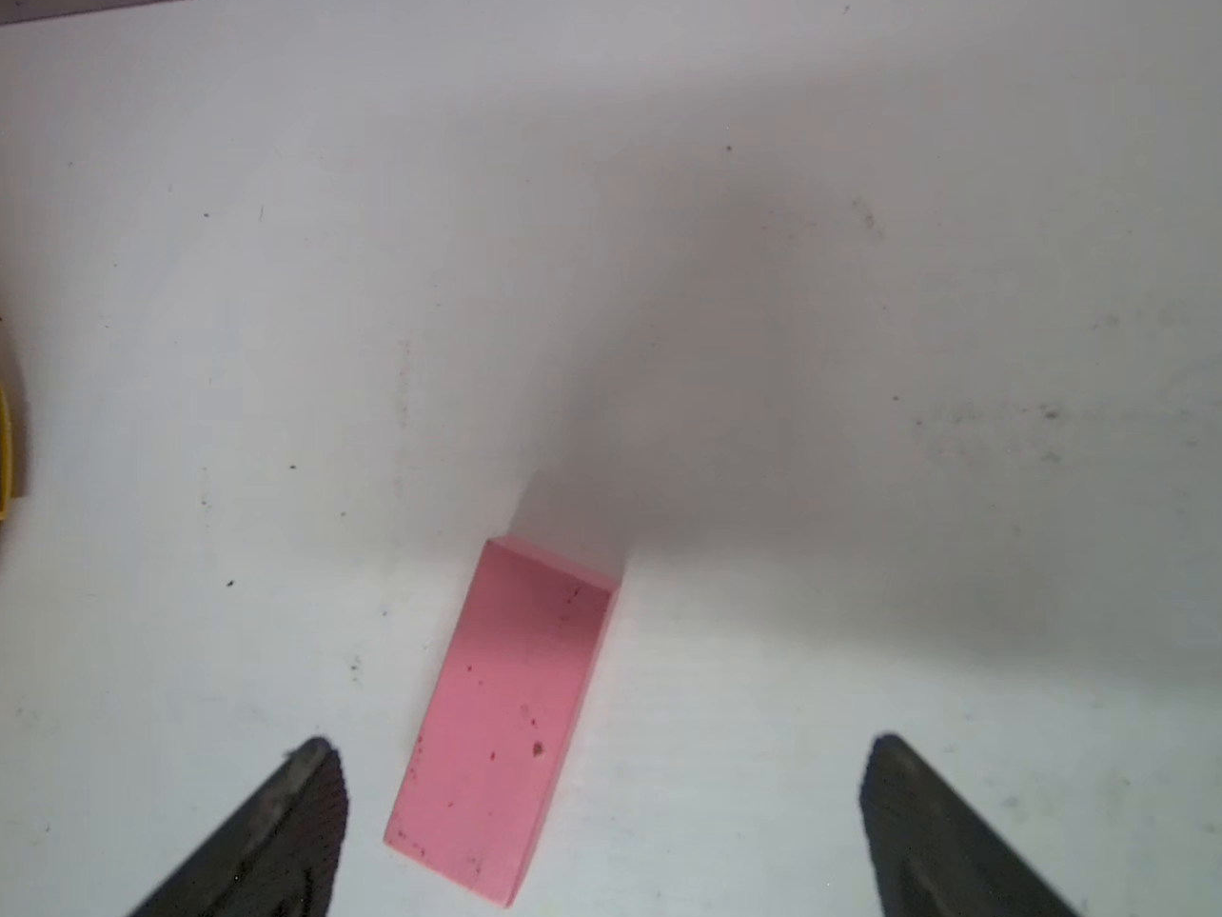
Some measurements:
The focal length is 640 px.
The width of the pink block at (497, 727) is 29 mm.
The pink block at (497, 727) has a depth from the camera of 130 mm.
